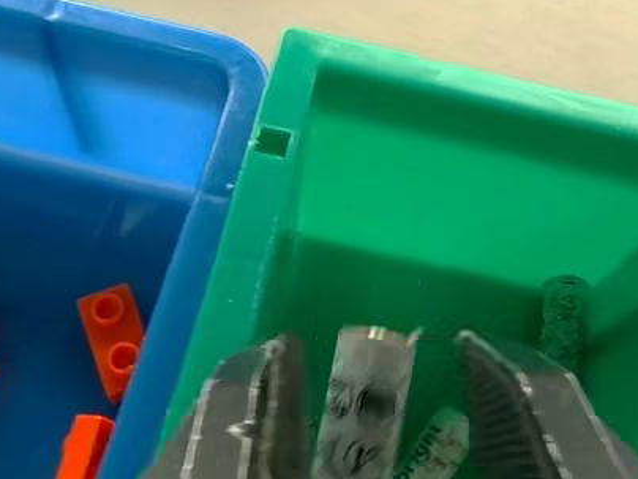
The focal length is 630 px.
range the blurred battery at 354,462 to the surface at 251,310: 4 cm
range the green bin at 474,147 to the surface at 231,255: 6 cm
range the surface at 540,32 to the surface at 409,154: 13 cm
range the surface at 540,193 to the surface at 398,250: 4 cm
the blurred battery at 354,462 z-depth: 13 cm
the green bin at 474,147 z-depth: 14 cm
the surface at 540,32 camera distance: 25 cm
